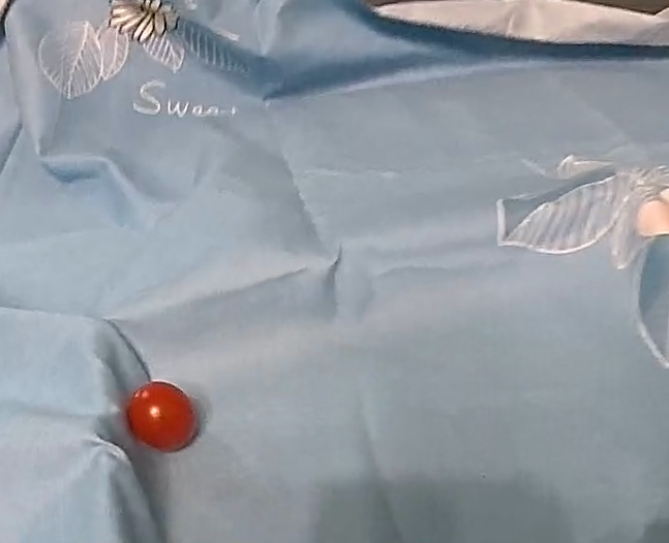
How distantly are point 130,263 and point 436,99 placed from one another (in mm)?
291

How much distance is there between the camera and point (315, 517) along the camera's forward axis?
0.221m

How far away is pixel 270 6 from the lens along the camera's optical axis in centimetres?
47.7

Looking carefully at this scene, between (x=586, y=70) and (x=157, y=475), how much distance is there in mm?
511

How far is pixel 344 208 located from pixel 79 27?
0.304 meters

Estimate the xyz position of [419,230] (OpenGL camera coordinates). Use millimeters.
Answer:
(41, 20, -309)

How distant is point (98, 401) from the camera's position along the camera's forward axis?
234 mm

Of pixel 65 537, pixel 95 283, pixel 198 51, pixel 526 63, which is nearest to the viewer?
pixel 65 537

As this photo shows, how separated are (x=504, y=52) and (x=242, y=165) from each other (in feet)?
1.032

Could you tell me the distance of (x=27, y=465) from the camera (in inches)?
8.67

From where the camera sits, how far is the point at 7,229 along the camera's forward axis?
1.293 ft

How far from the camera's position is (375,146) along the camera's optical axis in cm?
43.3

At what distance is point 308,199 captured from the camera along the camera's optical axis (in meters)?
0.364

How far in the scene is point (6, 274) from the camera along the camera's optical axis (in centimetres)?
35.5

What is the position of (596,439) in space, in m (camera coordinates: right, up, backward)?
(0.106, -0.066, -0.236)

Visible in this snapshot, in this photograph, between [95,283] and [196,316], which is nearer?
[196,316]

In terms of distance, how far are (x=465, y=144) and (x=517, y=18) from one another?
20.4cm

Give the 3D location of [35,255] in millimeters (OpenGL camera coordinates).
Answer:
(-186, 18, -367)

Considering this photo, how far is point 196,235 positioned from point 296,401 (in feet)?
0.337

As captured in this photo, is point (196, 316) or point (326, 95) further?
point (326, 95)

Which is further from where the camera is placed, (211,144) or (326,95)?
(326,95)

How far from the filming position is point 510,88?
514 millimetres

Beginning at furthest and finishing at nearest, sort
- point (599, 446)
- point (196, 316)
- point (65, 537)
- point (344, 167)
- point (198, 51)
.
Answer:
point (198, 51), point (344, 167), point (196, 316), point (599, 446), point (65, 537)
